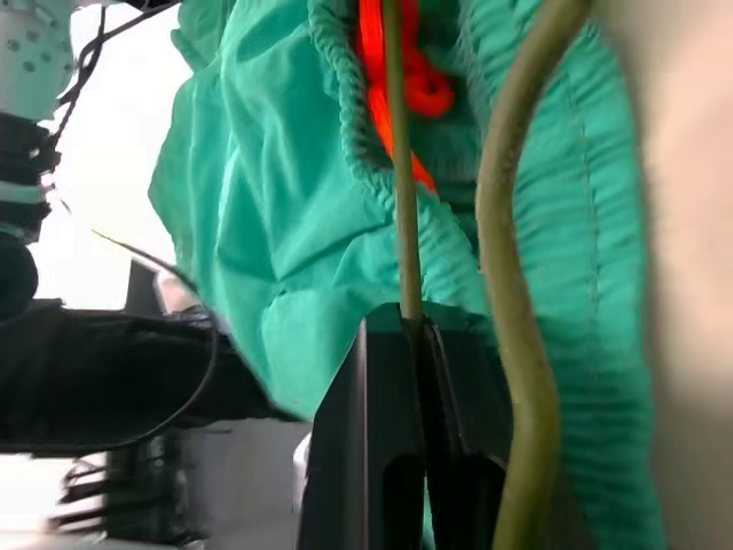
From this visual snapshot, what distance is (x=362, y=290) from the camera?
12.2 cm

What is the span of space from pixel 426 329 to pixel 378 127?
5.9cm

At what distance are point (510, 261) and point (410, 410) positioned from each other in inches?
0.94

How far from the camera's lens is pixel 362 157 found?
11.1cm

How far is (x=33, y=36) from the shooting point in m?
0.27

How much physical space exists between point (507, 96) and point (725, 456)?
6.9 cm

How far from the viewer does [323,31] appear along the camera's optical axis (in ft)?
0.39

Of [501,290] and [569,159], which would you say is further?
[569,159]

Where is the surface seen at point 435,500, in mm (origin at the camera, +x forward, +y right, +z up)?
(65, 11, -32)

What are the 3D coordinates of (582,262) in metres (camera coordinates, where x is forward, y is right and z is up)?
(0.087, 0.043, 0.003)

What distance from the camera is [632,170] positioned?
0.276 ft

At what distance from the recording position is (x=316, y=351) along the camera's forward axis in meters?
0.12

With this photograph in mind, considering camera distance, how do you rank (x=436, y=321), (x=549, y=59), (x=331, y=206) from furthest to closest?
(x=331, y=206)
(x=436, y=321)
(x=549, y=59)

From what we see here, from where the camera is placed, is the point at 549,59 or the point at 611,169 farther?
the point at 611,169

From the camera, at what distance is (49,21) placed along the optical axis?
27.6 centimetres

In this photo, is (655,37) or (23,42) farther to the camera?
(23,42)

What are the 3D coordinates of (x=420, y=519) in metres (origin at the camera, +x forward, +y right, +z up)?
(0.060, 0.008, -0.033)

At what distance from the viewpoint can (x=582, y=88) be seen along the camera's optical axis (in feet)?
0.29

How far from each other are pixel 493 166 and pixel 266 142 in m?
0.11

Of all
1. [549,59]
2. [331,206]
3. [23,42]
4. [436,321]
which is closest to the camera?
[549,59]

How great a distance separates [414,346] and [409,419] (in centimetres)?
1.7

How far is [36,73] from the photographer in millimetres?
276
